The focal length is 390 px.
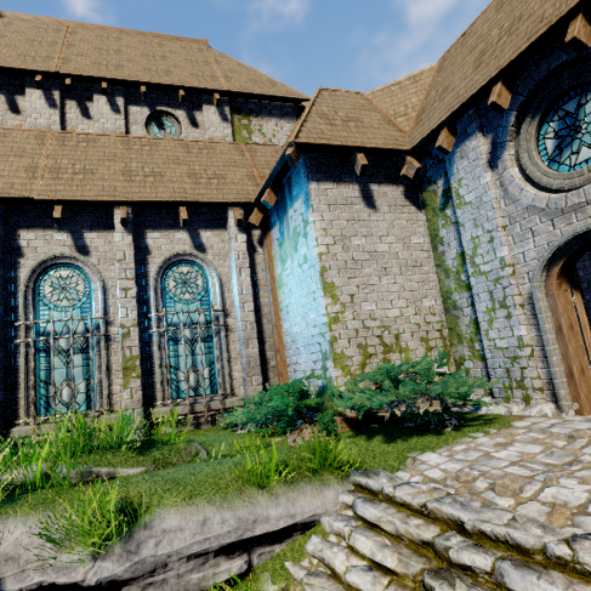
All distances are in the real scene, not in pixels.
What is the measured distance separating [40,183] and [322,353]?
8.12m

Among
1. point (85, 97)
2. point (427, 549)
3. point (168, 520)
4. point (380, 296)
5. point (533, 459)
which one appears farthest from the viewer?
point (85, 97)

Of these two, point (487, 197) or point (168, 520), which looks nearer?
point (168, 520)

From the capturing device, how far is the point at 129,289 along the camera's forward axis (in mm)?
9326

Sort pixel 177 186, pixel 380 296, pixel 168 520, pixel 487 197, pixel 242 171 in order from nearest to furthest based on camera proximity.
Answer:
pixel 168 520 < pixel 487 197 < pixel 380 296 < pixel 177 186 < pixel 242 171

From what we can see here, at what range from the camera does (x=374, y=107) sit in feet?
36.8

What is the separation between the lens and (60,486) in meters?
5.05

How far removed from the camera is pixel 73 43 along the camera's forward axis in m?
15.0

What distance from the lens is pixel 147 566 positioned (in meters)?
4.46

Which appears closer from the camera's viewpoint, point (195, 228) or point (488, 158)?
point (488, 158)

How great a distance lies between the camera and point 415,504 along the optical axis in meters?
4.72

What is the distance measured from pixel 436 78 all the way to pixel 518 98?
3962mm

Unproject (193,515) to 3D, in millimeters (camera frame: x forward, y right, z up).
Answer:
(4763, -1297, -2763)

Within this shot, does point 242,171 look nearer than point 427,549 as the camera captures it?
No

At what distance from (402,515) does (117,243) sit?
8.43m

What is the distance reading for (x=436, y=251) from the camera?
9.49 m

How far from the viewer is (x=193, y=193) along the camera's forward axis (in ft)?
34.8

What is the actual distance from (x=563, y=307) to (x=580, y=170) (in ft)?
7.27

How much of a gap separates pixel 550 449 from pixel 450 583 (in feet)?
8.90

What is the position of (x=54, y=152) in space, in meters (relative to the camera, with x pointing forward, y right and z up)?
(10.47, -6.85, 4.05)

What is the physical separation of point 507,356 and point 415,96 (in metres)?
7.35

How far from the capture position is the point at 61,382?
8.81 m

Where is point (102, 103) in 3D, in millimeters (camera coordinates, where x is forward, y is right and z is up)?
(13325, -6889, 6816)
